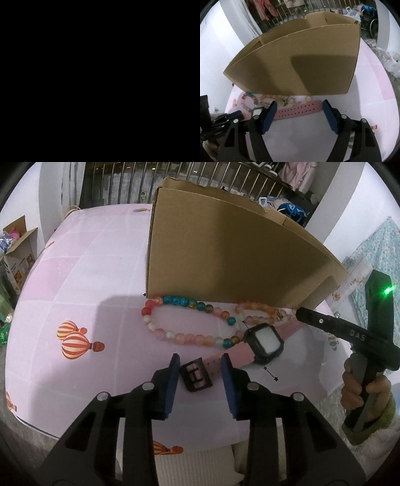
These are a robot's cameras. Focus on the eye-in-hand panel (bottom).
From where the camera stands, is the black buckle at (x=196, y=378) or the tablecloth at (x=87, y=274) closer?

the black buckle

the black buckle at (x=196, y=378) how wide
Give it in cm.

2.1 centimeters

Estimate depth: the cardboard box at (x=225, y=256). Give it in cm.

13.1 centimeters

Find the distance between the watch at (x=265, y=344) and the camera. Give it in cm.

14.8 centimeters

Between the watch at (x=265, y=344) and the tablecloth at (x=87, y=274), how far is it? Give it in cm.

23.2 centimeters

